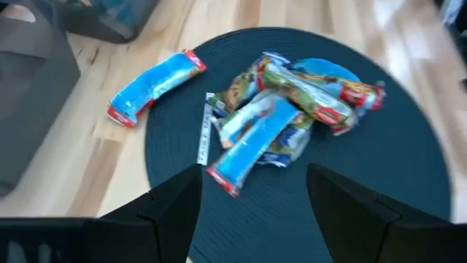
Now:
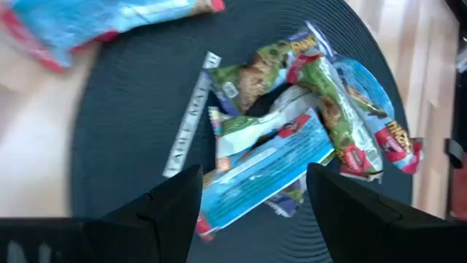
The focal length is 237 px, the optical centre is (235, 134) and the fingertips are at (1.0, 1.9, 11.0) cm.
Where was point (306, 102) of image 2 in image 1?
[277, 95]
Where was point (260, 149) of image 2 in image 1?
[248, 129]
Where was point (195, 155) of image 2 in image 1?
[214, 149]
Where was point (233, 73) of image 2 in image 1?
[219, 95]
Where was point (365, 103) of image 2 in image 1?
[320, 78]
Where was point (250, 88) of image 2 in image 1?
[232, 99]
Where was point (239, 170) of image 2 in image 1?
[238, 144]
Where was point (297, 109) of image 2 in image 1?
[269, 100]
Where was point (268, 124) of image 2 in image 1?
[246, 112]
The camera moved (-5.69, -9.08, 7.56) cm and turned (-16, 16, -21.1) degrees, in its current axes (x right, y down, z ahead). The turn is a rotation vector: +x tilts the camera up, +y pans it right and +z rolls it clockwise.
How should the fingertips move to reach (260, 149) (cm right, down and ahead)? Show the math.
Match in image 1: (248, 129)
Lens distortion: small
Corrected for the turn = (248, 129) rotated by (16, -16, 21.1) degrees = (195, 54)
Disparity in y = 54 - 149 = -95 px
Pixels from centre = 54 - 134 = -80 px
Depth = (focal length · move down - pixels from centre · move ahead) / disparity = (237 · (-9.08) - (-80) · 7.56) / (-95) = (-2151.96 - (-604.8)) / (-95) = -1547.16 / (-95) = 16.3 cm
Right of the camera = (x - centre x) · depth / focal length = (260 - 235) · 16.3 / 237 = 1.7 cm
Down from the camera = (y - centre y) · depth / focal length = (149 - 134) · 16.3 / 237 = 1.0 cm
From the fingertips = (right, down, depth) - fingertips = (1.7, 1.0, 16.3) - (1.0, 1.9, 11.0) = (0.7, -0.9, 5.3) cm
Between the fingers? no
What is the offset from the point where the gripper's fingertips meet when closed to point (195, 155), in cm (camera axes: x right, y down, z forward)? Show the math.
Match in image 1: (214, 149)
Lens distortion: small
Corrected for the turn = (214, 149) rotated by (16, -16, 21.1) degrees = (152, 59)
Disparity in y = 59 - 155 = -96 px
Pixels from centre = 59 - 134 = -75 px
Depth = (focal length · move down - pixels from centre · move ahead) / disparity = (237 · (-9.08) - (-75) · 7.56) / (-96) = (-2151.96 - (-567)) / (-96) = -1584.96 / (-96) = 16.5 cm
Right of the camera = (x - centre x) · depth / focal length = (195 - 235) · 16.5 / 237 = -2.8 cm
Down from the camera = (y - centre y) · depth / focal length = (155 - 134) · 16.5 / 237 = 1.5 cm
From the fingertips = (right, down, depth) - fingertips = (-2.8, 1.5, 16.5) - (1.0, 1.9, 11.0) = (-3.8, -0.4, 5.5) cm
Between the fingers? no
